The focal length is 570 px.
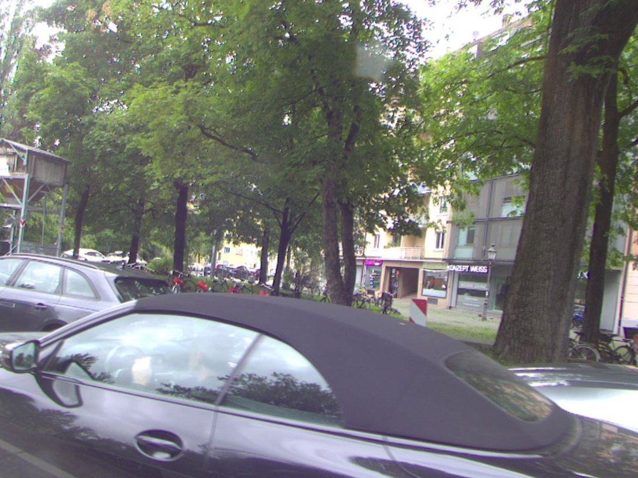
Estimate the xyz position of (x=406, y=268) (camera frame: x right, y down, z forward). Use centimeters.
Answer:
(763, 261, 5281)

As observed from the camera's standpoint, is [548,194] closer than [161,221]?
Yes

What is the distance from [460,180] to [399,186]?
32.5 ft

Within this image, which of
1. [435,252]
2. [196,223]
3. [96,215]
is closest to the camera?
[96,215]

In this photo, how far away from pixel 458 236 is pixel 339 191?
30.5 metres

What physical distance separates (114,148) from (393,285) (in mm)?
42166

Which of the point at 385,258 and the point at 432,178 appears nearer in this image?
the point at 432,178

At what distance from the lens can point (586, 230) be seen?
390 inches

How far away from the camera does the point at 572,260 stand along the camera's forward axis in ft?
31.6

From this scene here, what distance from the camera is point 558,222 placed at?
9.73 m

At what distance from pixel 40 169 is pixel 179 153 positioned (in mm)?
7139

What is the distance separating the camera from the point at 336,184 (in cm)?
1367

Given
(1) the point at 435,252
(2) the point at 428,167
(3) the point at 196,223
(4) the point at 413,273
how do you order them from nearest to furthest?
(2) the point at 428,167 → (3) the point at 196,223 → (1) the point at 435,252 → (4) the point at 413,273

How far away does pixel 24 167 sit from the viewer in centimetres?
1685

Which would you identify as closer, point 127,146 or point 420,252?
point 127,146

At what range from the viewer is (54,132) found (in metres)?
19.4

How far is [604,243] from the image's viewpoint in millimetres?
16650

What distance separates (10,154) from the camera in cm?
1692

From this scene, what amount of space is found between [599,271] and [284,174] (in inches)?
383

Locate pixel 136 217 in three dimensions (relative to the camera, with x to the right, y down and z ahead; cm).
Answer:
(-976, -112, 2953)

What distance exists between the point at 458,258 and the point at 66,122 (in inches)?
1223

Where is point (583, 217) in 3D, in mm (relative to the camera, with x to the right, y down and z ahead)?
(4084, -299, 9771)

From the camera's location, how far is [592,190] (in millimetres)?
9993
